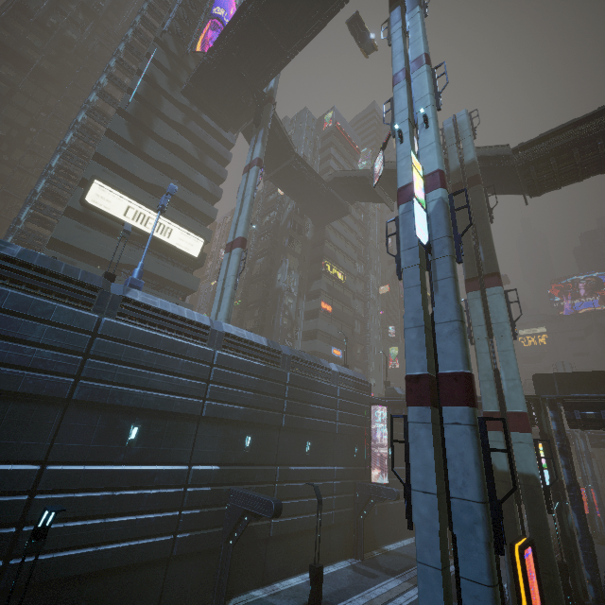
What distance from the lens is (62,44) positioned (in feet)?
174

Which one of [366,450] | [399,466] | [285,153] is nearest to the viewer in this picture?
[366,450]

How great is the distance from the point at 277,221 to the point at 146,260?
20841 millimetres

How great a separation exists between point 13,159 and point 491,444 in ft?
216

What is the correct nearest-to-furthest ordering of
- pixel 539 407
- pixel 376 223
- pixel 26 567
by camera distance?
pixel 26 567 < pixel 539 407 < pixel 376 223

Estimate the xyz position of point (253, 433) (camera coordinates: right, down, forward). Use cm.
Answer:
(-298, 803, 1855)

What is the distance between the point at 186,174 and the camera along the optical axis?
32594 mm

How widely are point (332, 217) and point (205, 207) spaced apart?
18.9 meters

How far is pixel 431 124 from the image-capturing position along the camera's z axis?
1480 cm

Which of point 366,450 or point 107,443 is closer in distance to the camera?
point 107,443

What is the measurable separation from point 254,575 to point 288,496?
410 cm

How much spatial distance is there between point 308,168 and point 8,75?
49.0m

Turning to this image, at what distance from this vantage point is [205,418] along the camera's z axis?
649 inches

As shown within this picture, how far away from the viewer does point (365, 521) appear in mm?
24594

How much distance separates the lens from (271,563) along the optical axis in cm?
1758

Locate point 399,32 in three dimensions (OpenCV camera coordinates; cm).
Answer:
(630, -1754, 1966)

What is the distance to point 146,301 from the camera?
1590 centimetres

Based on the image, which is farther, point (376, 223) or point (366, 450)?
point (376, 223)

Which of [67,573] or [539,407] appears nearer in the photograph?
[67,573]

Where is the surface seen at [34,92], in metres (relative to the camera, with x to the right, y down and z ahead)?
(-42.25, -33.16, 47.69)

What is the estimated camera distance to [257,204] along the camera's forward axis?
5244 cm

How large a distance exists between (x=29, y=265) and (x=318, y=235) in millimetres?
38676

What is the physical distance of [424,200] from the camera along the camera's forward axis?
12992mm
